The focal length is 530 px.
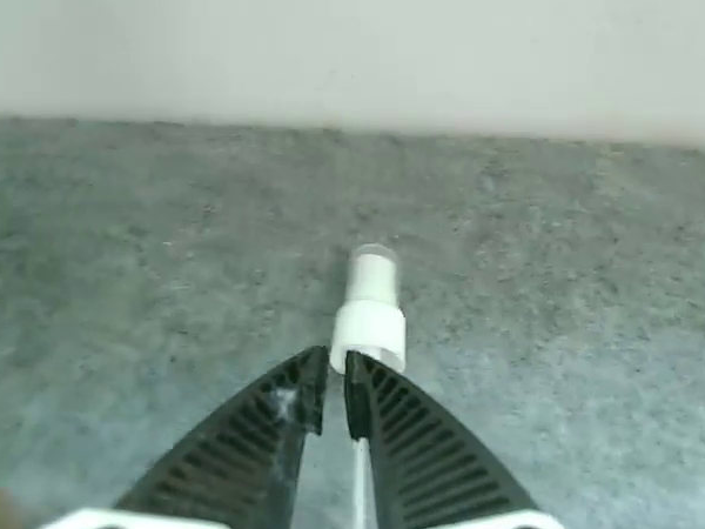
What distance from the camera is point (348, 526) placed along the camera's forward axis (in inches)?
5.91

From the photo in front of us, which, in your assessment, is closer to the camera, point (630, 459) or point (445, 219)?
point (630, 459)

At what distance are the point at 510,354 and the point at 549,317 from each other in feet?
0.075

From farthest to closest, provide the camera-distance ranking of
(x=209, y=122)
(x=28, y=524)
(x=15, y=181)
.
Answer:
1. (x=209, y=122)
2. (x=15, y=181)
3. (x=28, y=524)

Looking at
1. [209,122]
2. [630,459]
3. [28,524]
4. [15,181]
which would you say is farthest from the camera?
[209,122]

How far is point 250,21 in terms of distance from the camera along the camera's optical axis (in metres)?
0.206

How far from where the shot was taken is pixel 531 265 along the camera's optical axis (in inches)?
8.06

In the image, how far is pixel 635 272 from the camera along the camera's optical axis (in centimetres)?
20.8

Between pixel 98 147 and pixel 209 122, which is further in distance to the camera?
pixel 209 122

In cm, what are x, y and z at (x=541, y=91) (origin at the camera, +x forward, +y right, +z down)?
(24.0, 8.6, -7.9)

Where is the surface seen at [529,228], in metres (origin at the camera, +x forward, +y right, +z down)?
(0.215, 0.073, -0.015)

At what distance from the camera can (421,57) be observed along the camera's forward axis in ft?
0.731

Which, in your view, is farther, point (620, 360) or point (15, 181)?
point (15, 181)

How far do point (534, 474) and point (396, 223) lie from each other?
0.102m

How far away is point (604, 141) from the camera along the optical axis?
10.40 inches

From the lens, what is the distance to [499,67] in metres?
0.229

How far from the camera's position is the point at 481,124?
0.252 meters

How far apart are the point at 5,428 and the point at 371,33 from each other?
18.6cm

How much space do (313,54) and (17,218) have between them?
12.8 centimetres

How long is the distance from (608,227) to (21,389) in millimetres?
221

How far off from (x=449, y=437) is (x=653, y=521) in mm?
105

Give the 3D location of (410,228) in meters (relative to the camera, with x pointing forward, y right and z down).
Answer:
(0.210, 0.023, -0.014)

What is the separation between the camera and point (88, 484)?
0.151 metres
